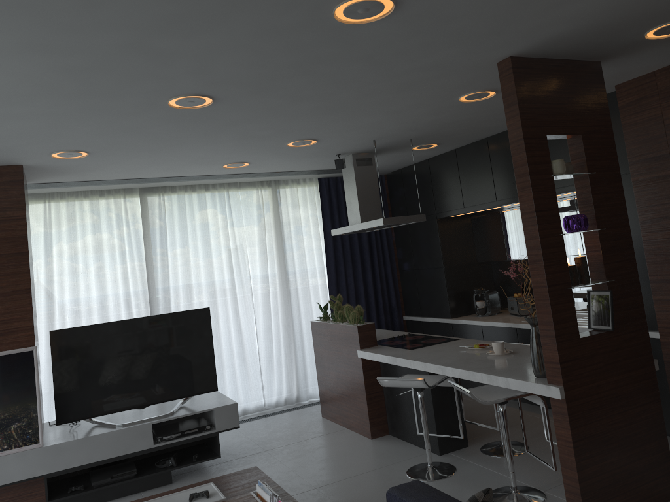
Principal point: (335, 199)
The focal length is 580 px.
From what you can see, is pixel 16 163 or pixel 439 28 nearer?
pixel 439 28

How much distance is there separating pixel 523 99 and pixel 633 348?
1539 mm

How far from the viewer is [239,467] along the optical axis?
15.3ft

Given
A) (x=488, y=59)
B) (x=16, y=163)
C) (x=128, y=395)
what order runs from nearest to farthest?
(x=488, y=59) → (x=16, y=163) → (x=128, y=395)

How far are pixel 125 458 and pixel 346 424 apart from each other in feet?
6.47

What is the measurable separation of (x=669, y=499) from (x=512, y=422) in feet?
5.74

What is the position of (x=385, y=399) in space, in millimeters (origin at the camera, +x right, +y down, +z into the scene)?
(441, 1737, 5026)

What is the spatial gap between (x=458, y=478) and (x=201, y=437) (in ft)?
6.55

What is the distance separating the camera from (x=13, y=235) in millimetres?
4247

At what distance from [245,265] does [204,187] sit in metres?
0.98

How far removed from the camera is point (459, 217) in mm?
6576

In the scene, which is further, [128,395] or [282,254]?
[282,254]

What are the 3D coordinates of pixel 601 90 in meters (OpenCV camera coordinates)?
(1.60, -0.66, 3.48)

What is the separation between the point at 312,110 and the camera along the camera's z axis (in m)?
3.83

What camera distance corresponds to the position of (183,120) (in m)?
3.68

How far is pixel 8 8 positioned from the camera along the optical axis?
1.99 metres

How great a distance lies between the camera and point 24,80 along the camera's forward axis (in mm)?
2659

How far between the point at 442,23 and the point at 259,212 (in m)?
4.34

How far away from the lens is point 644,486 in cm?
315

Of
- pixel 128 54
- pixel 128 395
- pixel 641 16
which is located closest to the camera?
pixel 128 54

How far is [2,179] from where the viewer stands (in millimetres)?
4271

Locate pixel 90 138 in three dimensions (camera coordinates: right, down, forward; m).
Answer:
(-1.62, -0.40, 3.84)

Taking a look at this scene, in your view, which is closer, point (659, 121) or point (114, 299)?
point (659, 121)
